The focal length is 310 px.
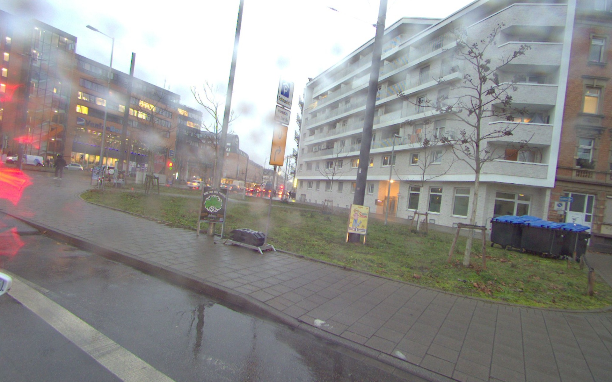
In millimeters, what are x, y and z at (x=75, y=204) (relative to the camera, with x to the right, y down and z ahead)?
(-8139, 170, 11020)

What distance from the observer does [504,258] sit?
10.4 metres

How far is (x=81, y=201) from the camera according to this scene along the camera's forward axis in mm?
11790

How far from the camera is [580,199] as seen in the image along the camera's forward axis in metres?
23.0

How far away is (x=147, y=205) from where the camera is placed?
13.4 metres

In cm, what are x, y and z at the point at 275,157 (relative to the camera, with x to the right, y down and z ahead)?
(-70, -91, 703)

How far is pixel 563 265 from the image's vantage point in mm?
11114

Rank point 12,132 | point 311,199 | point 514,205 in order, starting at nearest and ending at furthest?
point 514,205
point 311,199
point 12,132

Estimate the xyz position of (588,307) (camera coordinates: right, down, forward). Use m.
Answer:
(5.19, 1.91, 5.81)

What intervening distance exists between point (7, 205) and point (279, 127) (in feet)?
29.0

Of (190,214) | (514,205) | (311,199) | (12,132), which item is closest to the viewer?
(190,214)

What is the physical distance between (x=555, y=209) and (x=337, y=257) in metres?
21.5

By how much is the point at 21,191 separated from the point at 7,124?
249 ft

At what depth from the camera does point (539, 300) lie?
5.88 meters

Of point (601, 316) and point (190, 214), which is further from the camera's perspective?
point (190, 214)

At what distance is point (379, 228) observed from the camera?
16.5 metres

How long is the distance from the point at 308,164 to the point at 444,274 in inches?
1933

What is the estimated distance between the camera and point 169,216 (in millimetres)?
10878

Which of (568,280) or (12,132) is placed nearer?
(568,280)

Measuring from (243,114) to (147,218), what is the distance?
5194 millimetres

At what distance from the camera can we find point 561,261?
483 inches

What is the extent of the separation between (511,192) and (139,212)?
2557 centimetres

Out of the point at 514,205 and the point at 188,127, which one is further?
the point at 514,205
